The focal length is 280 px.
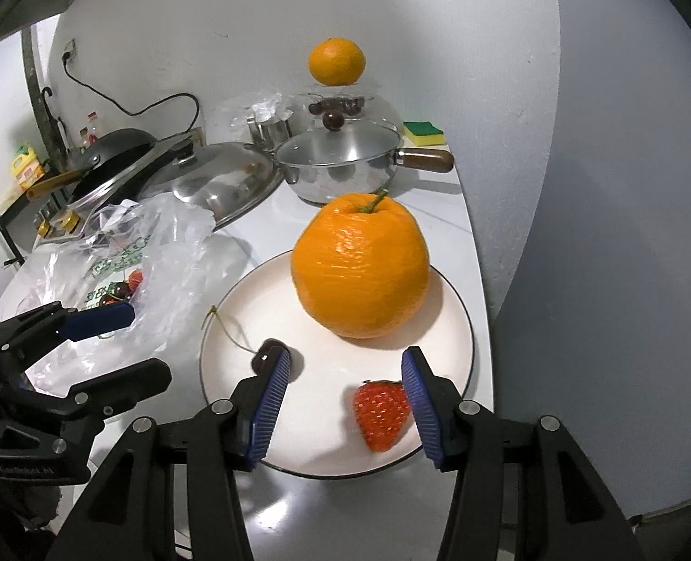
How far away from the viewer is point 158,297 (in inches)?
7.69

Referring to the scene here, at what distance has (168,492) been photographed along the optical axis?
0.166 feet

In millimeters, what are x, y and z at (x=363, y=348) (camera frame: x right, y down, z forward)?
(13, 49, 198)

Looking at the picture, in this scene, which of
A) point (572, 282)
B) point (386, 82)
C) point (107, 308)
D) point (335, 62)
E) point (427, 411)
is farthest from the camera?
point (386, 82)

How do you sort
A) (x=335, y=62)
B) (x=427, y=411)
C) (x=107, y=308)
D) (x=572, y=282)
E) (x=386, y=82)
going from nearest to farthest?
(x=427, y=411)
(x=107, y=308)
(x=572, y=282)
(x=335, y=62)
(x=386, y=82)

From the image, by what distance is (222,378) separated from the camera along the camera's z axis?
7.03 inches

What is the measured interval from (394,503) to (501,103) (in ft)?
2.186

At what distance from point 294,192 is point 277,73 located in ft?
1.179

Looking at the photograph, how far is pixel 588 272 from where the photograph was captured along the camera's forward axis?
248 mm

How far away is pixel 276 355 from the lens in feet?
0.363

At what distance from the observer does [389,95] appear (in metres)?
0.500

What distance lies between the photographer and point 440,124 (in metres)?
0.520

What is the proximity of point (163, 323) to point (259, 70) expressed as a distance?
0.600 meters

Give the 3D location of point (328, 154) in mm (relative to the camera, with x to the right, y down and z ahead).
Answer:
(-23, -174, 367)

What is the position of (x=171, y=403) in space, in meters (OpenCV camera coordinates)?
(-0.142, 0.101, 0.185)

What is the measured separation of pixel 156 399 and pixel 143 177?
1.575 ft

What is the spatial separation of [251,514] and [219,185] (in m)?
0.399

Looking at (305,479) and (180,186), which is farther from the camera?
(180,186)

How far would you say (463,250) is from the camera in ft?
0.885

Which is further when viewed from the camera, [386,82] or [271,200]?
[386,82]

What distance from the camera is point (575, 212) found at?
0.273 m

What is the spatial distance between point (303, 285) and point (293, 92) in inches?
22.31
